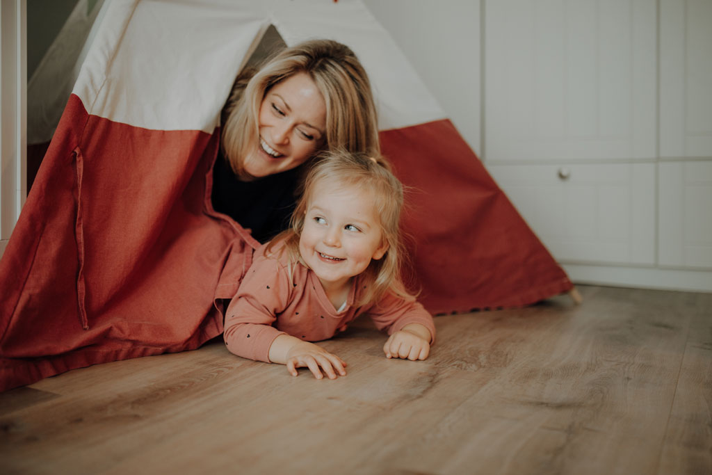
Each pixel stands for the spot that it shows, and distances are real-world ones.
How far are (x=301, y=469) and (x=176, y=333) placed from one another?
1.59 feet

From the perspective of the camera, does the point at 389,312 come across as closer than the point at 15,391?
No

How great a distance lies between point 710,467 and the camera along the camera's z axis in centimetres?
65

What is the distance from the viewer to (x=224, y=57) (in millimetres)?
1209

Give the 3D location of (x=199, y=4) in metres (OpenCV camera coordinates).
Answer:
(-0.32, -0.47, 1.21)

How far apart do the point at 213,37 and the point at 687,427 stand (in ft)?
3.48

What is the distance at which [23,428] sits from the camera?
2.34ft

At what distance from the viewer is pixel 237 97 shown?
4.20 feet

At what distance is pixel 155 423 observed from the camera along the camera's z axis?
0.73m

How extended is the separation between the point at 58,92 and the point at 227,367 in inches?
28.8

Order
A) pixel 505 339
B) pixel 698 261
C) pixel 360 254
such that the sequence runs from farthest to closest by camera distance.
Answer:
pixel 698 261
pixel 505 339
pixel 360 254

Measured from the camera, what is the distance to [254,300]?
1.03 meters

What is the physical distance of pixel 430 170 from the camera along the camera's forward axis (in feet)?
4.81

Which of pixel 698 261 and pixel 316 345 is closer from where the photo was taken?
pixel 316 345

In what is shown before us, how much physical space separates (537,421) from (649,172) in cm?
126

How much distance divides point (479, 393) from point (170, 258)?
2.02ft

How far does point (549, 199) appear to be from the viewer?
1902 millimetres

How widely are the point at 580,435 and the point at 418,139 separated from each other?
88 cm

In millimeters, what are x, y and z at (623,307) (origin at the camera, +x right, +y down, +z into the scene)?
(683, 178, 1530)

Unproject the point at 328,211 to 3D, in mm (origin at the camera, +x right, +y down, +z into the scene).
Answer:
(-46, -45, 1011)

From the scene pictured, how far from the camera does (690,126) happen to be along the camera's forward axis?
1698mm

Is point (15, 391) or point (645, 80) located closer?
point (15, 391)

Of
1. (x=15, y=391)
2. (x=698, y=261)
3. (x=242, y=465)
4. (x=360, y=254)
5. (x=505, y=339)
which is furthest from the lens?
(x=698, y=261)
